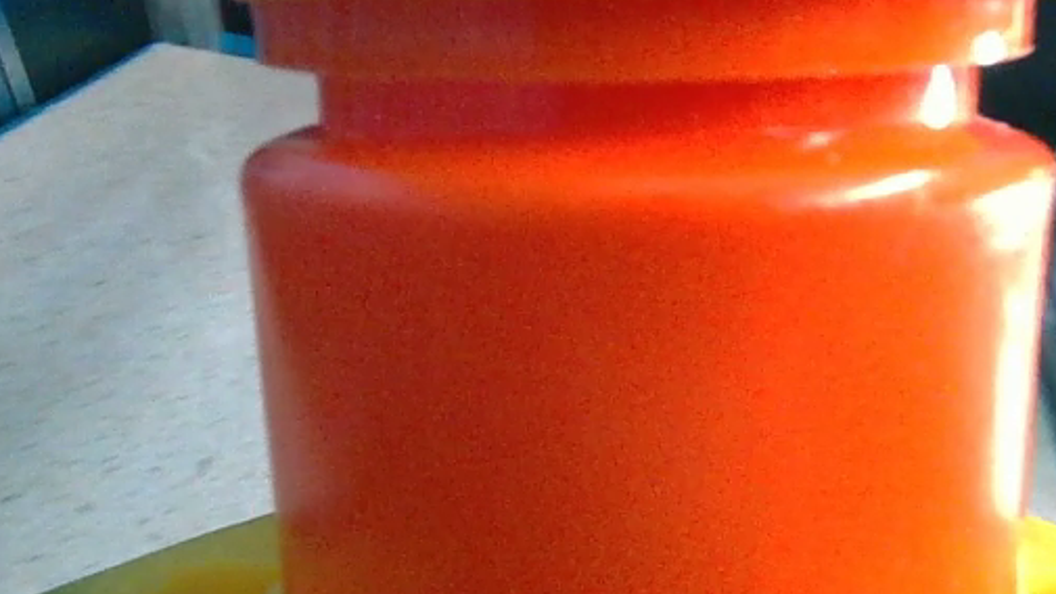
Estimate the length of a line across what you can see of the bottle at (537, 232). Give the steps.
Real size: about 5.1 cm
Opposite edges: (249, 232), (1050, 232)
Size in pixels = 1050 - 249 = 801 px
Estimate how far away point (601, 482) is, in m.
0.05
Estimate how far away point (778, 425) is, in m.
0.05
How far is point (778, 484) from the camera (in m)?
0.05
